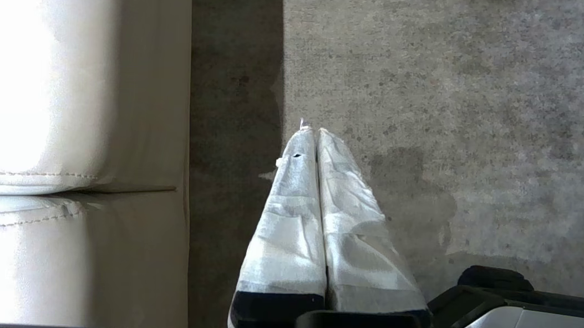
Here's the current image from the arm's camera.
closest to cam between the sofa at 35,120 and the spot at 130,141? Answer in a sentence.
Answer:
Looking at the sofa at 35,120 and the spot at 130,141, what sits nearer the lens is the sofa at 35,120.
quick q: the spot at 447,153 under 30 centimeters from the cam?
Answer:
Nope.
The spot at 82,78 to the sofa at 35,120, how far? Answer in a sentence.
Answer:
In the real scene, the spot at 82,78 and the sofa at 35,120 are separated by 3.4 centimeters, point to point.
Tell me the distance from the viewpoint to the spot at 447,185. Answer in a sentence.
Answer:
By my estimate, the spot at 447,185 is 62.2 centimeters from the camera.
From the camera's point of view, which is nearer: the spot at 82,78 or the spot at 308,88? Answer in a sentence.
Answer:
In the depth comparison of the spot at 82,78 and the spot at 308,88, the closer one is the spot at 82,78.
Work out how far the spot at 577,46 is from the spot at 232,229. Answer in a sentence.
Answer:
A straight line from the spot at 577,46 to the spot at 232,229 would be 68.2 centimeters long.
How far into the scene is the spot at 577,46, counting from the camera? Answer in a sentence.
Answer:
The range from the camera to the spot at 577,46 is 64.5 centimeters.
